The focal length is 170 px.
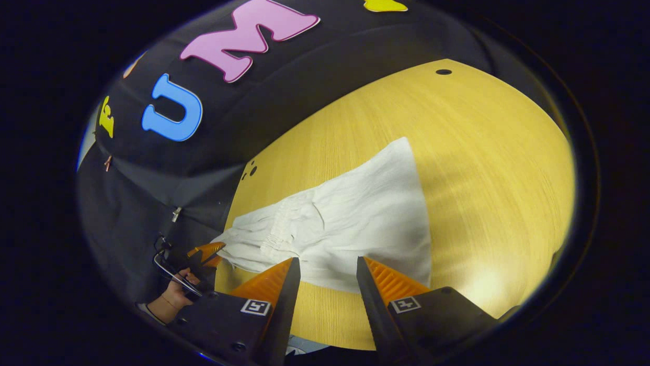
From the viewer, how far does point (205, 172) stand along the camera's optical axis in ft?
2.244

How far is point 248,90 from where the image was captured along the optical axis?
43.5cm

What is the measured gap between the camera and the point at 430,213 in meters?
0.199

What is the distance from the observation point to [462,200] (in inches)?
6.86

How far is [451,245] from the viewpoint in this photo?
0.505ft

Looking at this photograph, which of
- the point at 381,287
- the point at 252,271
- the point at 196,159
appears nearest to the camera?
the point at 381,287

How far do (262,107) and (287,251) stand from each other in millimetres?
522

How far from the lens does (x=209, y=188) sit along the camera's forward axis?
0.754 metres

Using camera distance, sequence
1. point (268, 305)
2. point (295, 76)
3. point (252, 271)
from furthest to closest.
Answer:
point (295, 76) → point (252, 271) → point (268, 305)

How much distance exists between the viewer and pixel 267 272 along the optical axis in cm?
11.1

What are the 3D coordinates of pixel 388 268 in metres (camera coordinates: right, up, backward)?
(0.054, -0.081, -0.117)

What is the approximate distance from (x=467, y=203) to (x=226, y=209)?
3.383ft

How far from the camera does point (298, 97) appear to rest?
497 mm

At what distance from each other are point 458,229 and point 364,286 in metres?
0.156

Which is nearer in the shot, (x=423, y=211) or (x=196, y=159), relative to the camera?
(x=423, y=211)

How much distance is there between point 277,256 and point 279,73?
1.866 feet

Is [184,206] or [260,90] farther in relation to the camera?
[184,206]

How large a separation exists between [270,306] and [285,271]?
0.053 metres

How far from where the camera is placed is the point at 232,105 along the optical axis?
1.536 ft

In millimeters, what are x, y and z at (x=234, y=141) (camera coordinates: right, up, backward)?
(-378, 198, -607)

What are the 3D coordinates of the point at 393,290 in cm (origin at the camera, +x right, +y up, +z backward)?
(4.6, -8.1, -8.3)

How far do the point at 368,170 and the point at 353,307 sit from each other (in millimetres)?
251

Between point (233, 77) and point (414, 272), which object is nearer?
point (414, 272)
